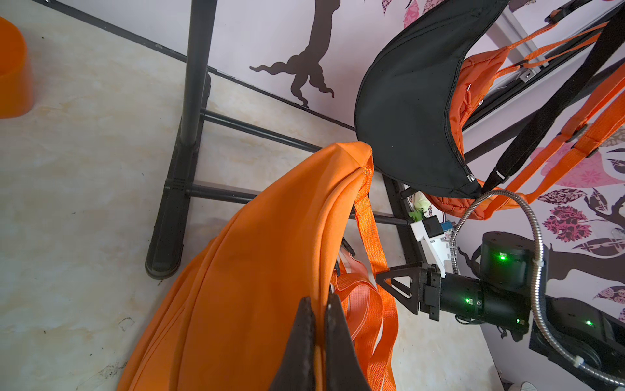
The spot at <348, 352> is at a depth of 6cm.
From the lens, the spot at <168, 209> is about 31cm away.
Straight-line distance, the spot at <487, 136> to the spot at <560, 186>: 24cm.
